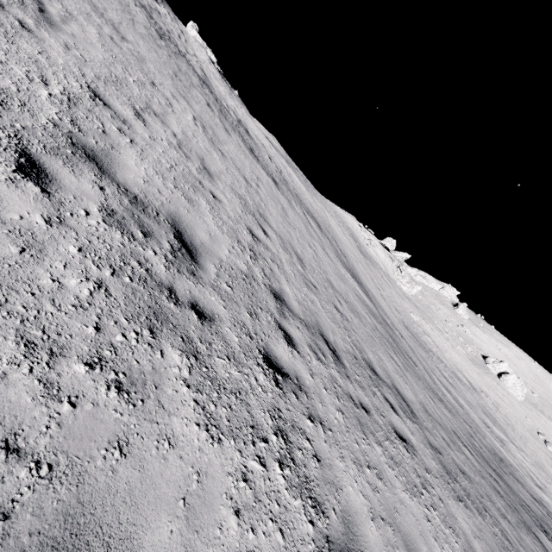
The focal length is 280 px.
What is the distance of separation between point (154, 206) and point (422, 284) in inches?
2969

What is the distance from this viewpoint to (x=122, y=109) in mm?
5684

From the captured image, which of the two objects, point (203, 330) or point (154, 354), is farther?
point (203, 330)

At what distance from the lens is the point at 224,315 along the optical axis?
389 cm

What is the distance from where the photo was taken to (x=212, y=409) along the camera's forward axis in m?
2.65

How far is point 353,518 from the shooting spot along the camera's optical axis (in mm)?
3141

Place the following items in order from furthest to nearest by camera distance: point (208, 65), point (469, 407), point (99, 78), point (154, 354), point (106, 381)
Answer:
1. point (208, 65)
2. point (469, 407)
3. point (99, 78)
4. point (154, 354)
5. point (106, 381)

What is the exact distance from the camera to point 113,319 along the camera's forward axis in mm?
2459

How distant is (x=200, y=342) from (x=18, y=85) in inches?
164

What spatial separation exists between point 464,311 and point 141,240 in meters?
76.8

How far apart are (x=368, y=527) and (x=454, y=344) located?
51.2 meters

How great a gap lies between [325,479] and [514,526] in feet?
33.5

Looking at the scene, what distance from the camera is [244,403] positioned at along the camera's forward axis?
304 centimetres

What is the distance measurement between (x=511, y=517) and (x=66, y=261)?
14.2 m

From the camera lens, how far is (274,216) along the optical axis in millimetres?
10641

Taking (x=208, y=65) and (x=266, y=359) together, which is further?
(x=208, y=65)

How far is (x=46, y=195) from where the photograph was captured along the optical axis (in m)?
2.80

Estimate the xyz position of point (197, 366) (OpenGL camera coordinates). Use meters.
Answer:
(-0.81, -0.94, -2.87)

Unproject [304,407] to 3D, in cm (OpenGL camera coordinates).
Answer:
(39, -185, -388)

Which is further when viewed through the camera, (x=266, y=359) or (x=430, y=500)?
(x=430, y=500)

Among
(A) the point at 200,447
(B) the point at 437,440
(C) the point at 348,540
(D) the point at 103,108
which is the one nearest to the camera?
(A) the point at 200,447

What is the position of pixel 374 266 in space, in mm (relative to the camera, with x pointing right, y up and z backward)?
(14749, 1481, -41219)

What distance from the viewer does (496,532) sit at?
6.77 m
